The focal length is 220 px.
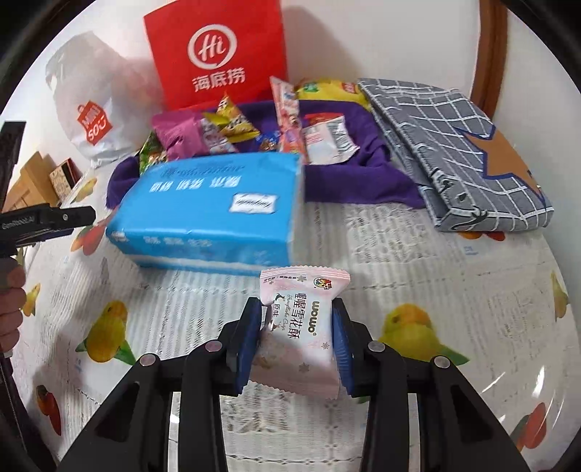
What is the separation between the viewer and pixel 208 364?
0.06 m

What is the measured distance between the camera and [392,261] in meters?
0.17

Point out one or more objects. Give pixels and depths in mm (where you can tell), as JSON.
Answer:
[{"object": "red paper bag", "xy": [218, 55]}, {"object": "purple cloth-lined basket", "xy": [367, 182], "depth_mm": 186}, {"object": "folded grey checked cloth box", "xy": [461, 153], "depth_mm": 227}, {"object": "white Miniso bag", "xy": [91, 109]}, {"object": "blue tissue pack", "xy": [214, 214], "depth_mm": 127}, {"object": "pale pink snowflake-crisp packet", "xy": [301, 334], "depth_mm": 99}]

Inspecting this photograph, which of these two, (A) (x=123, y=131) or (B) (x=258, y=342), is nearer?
(B) (x=258, y=342)

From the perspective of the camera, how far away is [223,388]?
61mm

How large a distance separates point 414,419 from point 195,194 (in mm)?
207

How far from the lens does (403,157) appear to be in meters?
0.23

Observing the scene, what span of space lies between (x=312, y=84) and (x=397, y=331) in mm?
398

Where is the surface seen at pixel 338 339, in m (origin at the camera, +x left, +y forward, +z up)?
(-0.019, 0.089, -0.040)

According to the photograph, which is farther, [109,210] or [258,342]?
[109,210]

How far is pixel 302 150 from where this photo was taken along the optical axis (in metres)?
0.23

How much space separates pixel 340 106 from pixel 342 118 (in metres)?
0.08

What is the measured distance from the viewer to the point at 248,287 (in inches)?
6.33

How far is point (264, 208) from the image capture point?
0.13 meters

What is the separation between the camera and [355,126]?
259 mm

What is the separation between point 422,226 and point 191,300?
21.1cm

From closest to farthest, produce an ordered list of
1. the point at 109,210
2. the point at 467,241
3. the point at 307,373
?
the point at 307,373 → the point at 467,241 → the point at 109,210

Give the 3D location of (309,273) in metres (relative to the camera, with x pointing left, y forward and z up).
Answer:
(-0.008, 0.123, -0.015)
